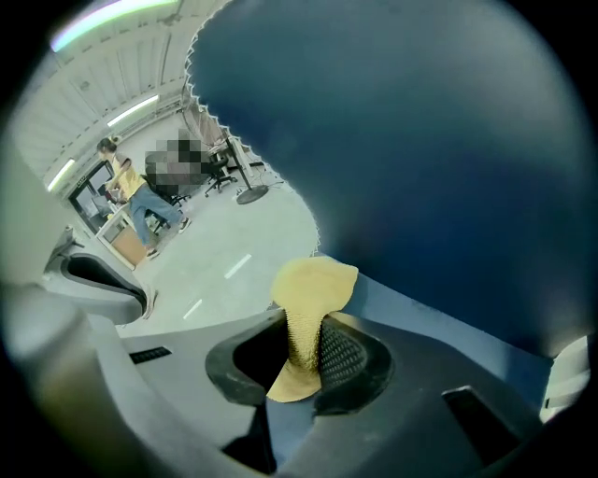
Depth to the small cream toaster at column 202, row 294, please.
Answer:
I don't see any small cream toaster in this image.
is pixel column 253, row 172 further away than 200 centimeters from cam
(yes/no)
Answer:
Yes
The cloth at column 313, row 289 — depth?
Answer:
Maybe 10.9 centimeters.
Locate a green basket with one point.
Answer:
No green basket in view, so I can't say.
